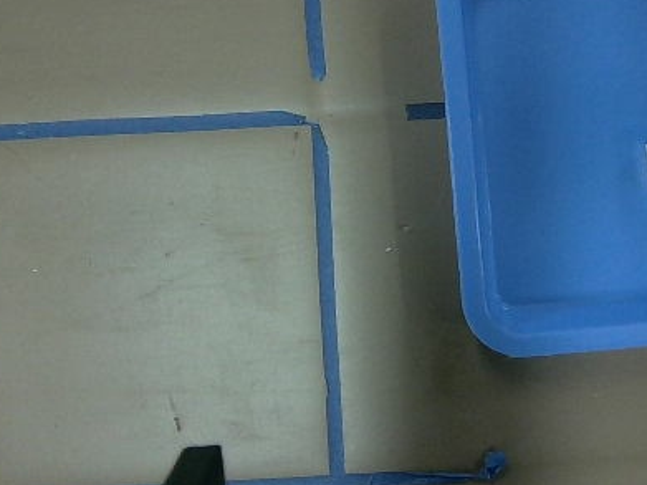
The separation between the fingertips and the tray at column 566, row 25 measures 37 cm.
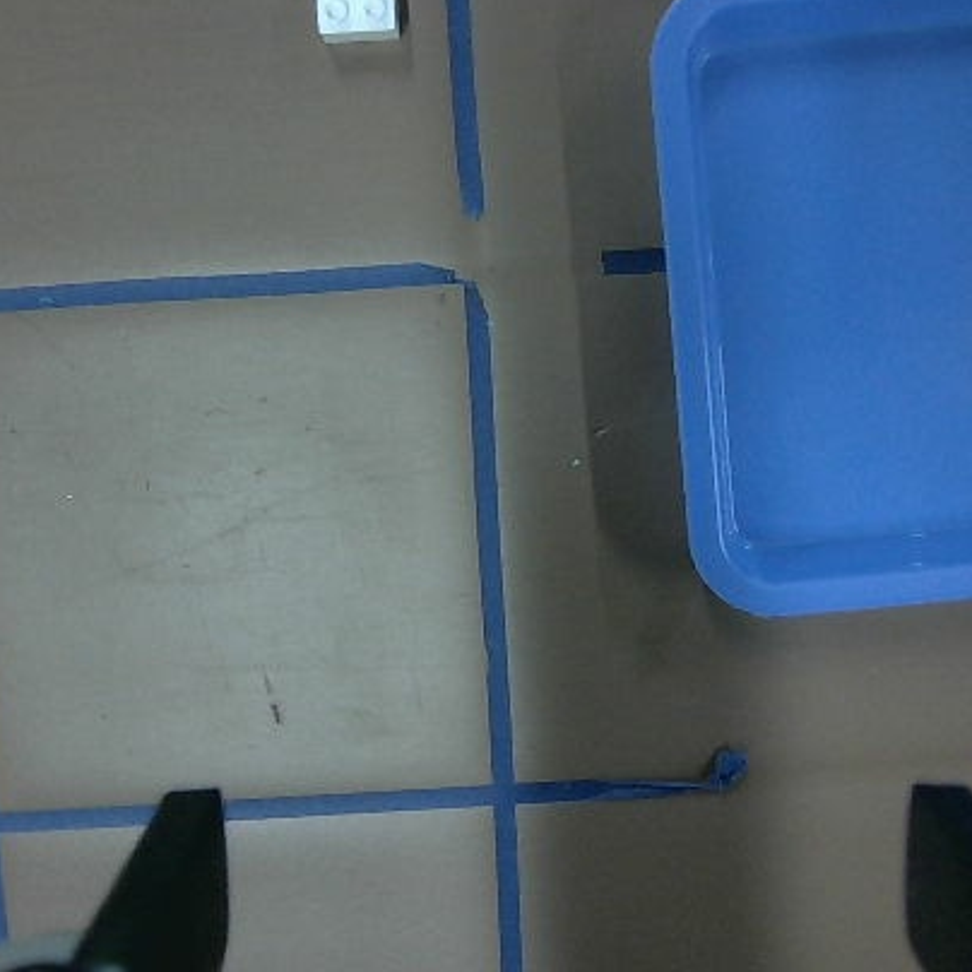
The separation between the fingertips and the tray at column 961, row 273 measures 40 cm.
